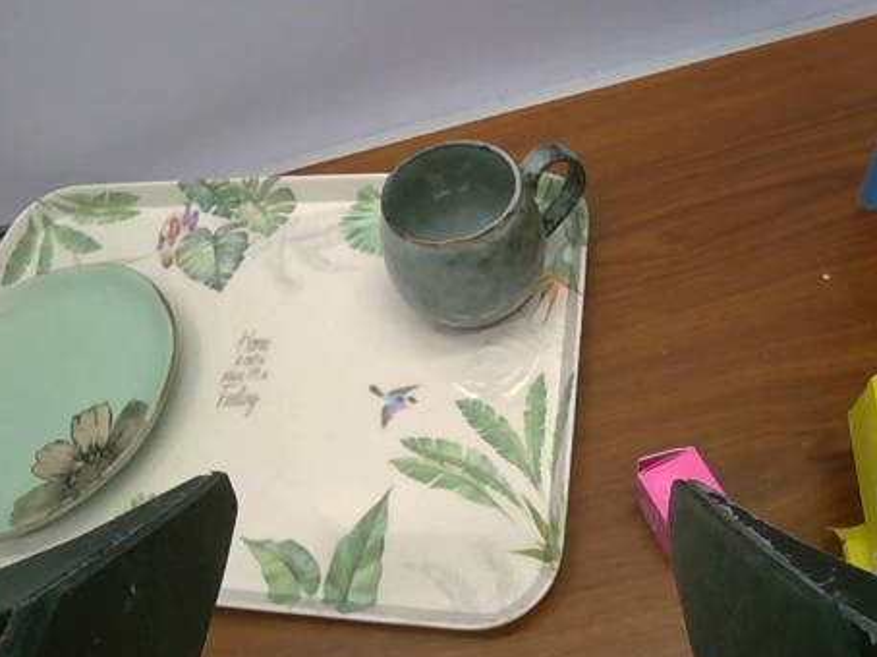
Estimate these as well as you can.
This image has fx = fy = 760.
in the image, relative to the green plate located at (41, 395), is the grey-green mug left or right?

Right

Direction check: does moving the floral tray located at (393, 449) to the green plate located at (41, 395) mean going left or right in the image?

Left

Considering only the image's vertical axis, to reach the grey-green mug, which way does the floral tray located at (393, 449) need to move?

Up

To bring the green plate located at (41, 395) over to the grey-green mug, does the robot need to move it down or up in the image?

Up

Is the grey-green mug skinnier than 20 centimeters? Answer yes or no.

Yes

